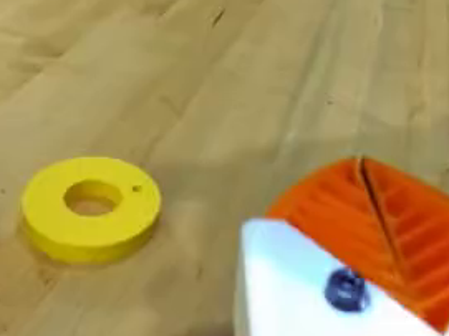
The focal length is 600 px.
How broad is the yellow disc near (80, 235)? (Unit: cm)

~8.5 cm.

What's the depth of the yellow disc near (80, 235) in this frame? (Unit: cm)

~36.3 cm.

